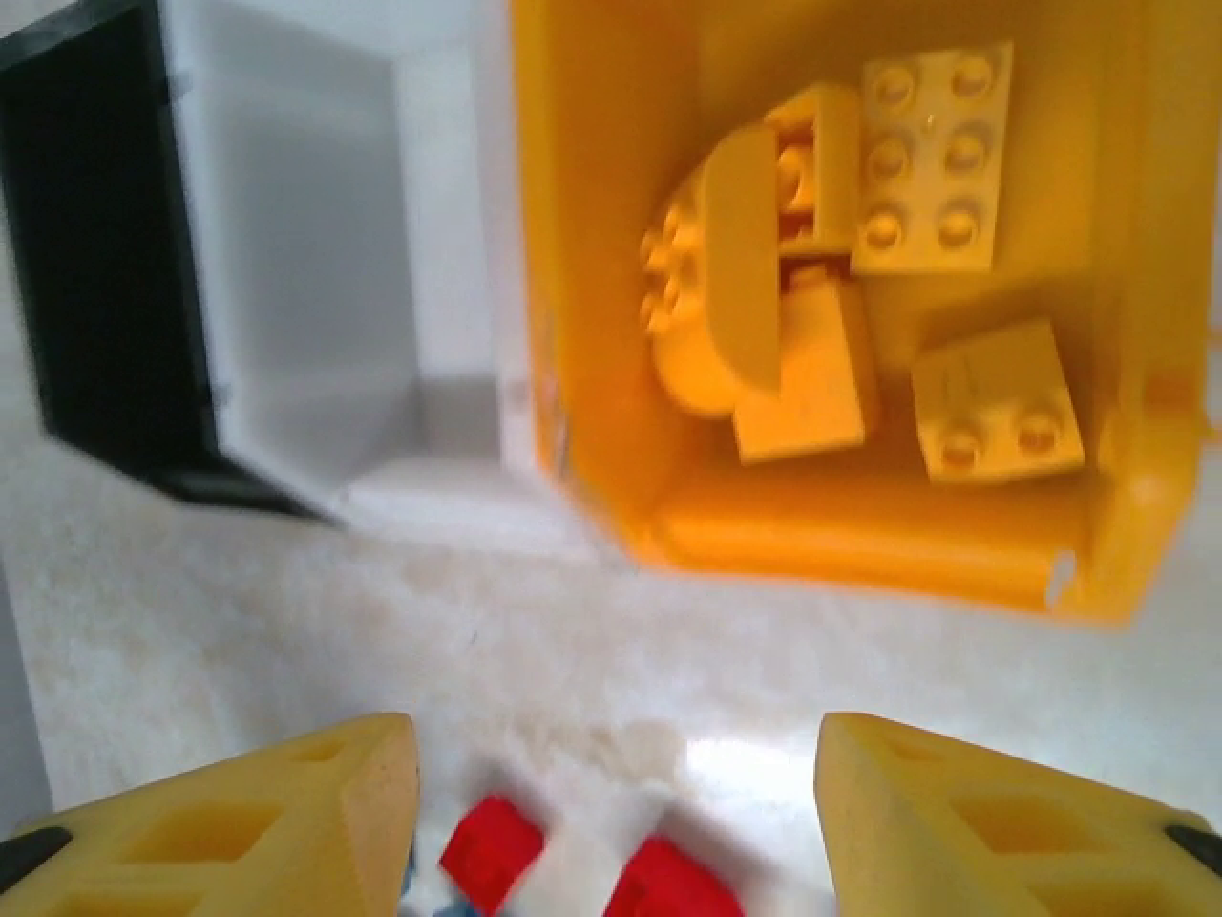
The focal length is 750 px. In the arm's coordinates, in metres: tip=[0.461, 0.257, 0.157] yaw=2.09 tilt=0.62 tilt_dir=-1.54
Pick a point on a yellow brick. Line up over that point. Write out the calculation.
Yellow brick: at (995, 409)
Going straight down, the gripper lands at: (839, 551)
Offset right in the picture ≈ 0.030 m
Offset up in the picture ≈ 0.035 m
Picture right, in the arm's axes = (cos(yaw), sin(yaw)) = (cos(2.09), sin(2.09)) = (-0.496, 0.868)
Picture up, in the arm's axes = (-sin(yaw), cos(yaw)) = (-0.868, -0.496)
Move = offset right × picture right + offset up × picture up = 0.030 × (-0.496, 0.868) + 0.035 × (-0.868, -0.496) = (-0.045, 0.009) m
New position = tip + move = (0.461, 0.257) + (-0.045, 0.009) = (0.416, 0.266) m
Length of the move = √((-0.045)² + 0.009²) = 0.046 m
Lined up before moving (within 0.02 m)? 0.046 ≥ 0.02, so no
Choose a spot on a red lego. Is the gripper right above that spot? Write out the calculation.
Red lego: at (493, 845)
Going straight down, the gripper lands at: (839, 551)
Offset right in the picture ≈ -0.132 m
Offset up in the picture ≈ -0.144 m
Picture right, in the arm's axes = (cos(yaw), sin(yaw)) = (cos(2.09), sin(2.09)) = (-0.496, 0.868)
Picture up, in the arm's axes = (-sin(yaw), cos(yaw)) = (-0.868, -0.496)
Move = offset right × picture right + offset up × picture up = -0.132 × (-0.496, 0.868) + (-0.144) × (-0.868, -0.496) = (0.190, -0.043) m
New position = tip + move = (0.461, 0.257) + (0.190, -0.043) = (0.651, 0.214) m
Length of the move = √(0.190² + (-0.043)²) = 0.195 m
Lined up (within 0.02 m)? 0.195 ≥ 0.02, so no
